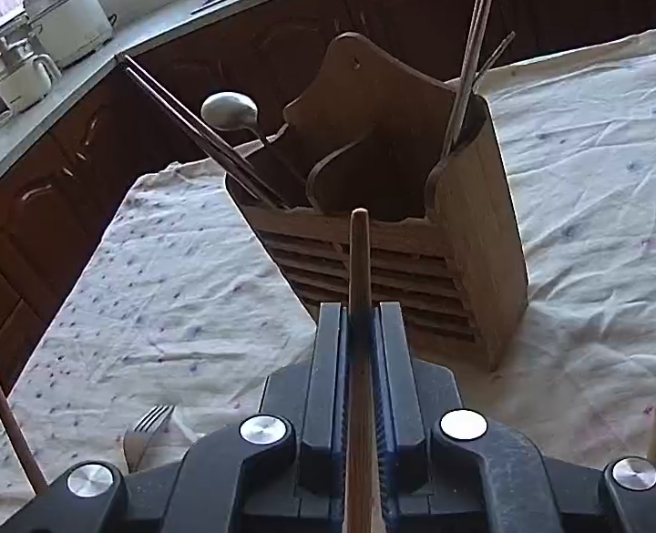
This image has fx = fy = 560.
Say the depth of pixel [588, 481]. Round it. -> Roughly 3 inches.
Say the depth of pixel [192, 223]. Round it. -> Roughly 23 inches.
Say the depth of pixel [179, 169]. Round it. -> Roughly 27 inches.
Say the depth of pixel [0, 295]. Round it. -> Roughly 43 inches.
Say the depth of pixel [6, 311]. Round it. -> Roughly 44 inches.
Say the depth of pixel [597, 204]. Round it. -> Roughly 14 inches.
